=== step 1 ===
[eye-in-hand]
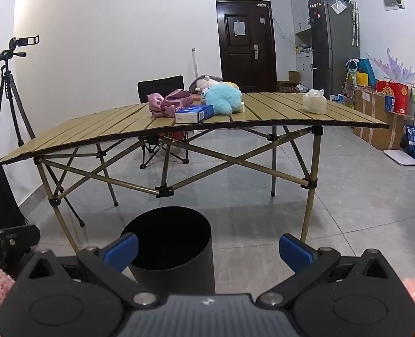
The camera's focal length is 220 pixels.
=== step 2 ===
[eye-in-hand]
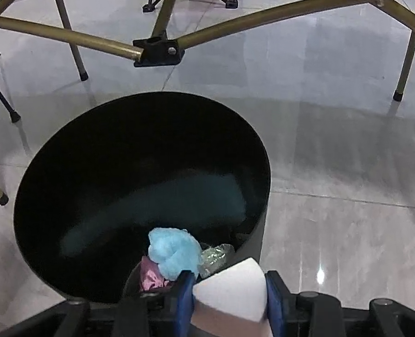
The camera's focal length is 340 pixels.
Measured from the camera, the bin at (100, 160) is 36 cm away.
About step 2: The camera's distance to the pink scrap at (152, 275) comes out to 44 cm.
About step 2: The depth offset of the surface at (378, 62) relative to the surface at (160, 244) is 38 cm.
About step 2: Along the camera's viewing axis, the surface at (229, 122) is 31 cm out.
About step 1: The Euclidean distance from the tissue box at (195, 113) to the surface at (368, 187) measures 114 cm.
